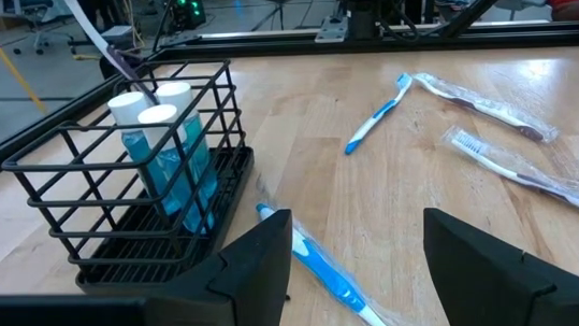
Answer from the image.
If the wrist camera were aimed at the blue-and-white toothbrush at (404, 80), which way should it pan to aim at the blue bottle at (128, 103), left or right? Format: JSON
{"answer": "left"}
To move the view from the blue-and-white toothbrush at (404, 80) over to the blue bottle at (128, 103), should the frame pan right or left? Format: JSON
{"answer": "left"}
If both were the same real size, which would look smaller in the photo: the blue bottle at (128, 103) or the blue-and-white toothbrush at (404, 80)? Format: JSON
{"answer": "the blue-and-white toothbrush"}
